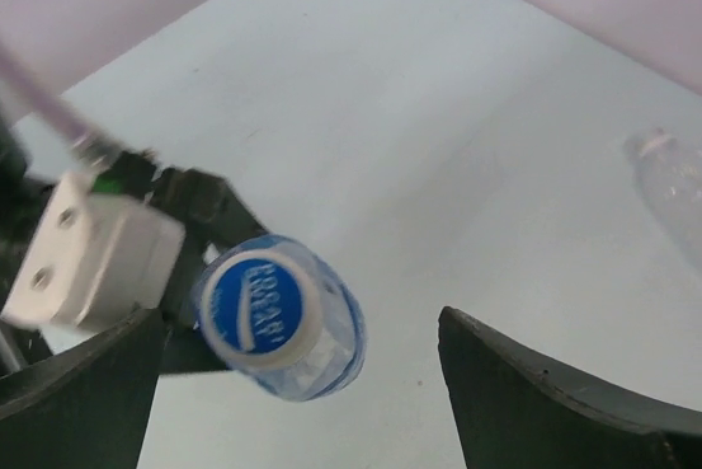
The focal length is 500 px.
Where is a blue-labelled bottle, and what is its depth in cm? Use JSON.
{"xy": [281, 318], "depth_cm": 12.1}
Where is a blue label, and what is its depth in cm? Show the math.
Position in the image: (255, 303)
Edges: (223, 340), (289, 273)
Size in pixels = √((289 - 223)² + (340 - 273)²) = 94 px
True size ≈ 2.4 cm
Distance from the camera = focal length · true size / size in pixels = 500 · 2.4 / 94 = 12.8 cm
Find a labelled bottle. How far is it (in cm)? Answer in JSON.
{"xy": [668, 165], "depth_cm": 47.4}
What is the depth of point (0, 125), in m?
0.192
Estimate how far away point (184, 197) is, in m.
0.207
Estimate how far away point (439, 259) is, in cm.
48.9
